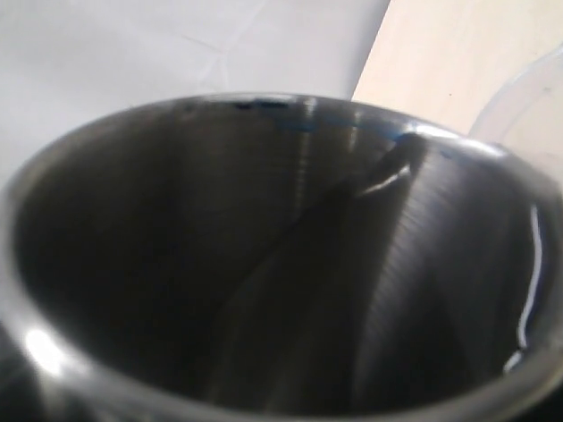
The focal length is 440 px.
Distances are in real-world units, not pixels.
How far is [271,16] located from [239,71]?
0.084 metres

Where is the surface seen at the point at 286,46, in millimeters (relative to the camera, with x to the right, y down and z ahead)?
(6, -199, 524)

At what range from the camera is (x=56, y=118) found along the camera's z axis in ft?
1.307

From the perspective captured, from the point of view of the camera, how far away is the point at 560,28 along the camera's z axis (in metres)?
0.355

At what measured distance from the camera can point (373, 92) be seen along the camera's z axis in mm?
562

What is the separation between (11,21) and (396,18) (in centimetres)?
46.5

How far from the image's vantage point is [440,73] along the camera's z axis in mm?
463

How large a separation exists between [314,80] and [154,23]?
0.656 ft

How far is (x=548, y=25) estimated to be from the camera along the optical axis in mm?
368

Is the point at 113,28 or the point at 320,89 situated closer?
the point at 113,28

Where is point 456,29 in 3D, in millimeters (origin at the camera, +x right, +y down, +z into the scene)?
(190, -197, 476)

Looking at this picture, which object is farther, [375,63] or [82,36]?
[375,63]

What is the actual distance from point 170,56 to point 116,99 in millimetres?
73

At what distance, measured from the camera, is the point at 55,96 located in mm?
399

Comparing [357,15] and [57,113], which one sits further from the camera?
[357,15]

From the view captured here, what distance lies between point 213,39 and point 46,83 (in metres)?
0.174

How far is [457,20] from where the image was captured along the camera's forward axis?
0.480 m

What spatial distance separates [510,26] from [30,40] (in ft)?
1.433

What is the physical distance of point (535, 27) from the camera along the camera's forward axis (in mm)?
379

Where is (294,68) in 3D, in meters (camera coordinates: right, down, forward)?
(0.016, -0.173, 0.529)

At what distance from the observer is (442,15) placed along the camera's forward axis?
51.1cm
